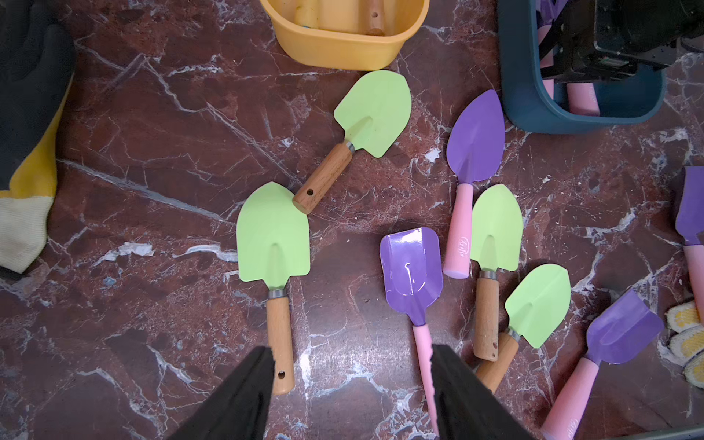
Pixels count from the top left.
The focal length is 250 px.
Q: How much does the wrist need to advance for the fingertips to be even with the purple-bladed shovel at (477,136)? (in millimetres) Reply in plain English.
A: To be level with the purple-bladed shovel at (477,136), the gripper must still advance 249 mm.
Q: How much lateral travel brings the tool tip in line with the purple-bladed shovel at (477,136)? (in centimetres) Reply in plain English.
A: In the left-right direction, the purple-bladed shovel at (477,136) is displaced from the claw by 16 cm right.
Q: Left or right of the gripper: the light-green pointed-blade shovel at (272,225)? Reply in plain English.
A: The light-green pointed-blade shovel at (272,225) lies to the gripper's left.
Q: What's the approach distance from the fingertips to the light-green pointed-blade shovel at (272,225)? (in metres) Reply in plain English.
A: For the fingertips to be even with the light-green pointed-blade shovel at (272,225), the arm must advance 0.17 m.
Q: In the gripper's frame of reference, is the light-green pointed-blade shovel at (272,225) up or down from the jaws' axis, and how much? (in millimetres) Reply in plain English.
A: In the tool frame, the vertical correction needed to align with the light-green pointed-blade shovel at (272,225) is 37 mm down.
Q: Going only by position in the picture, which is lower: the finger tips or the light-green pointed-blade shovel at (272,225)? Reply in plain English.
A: In the picture, the finger tips appear lower than the light-green pointed-blade shovel at (272,225).
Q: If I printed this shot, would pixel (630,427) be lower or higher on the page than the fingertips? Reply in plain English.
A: Pixel (630,427) is lower in the shot.
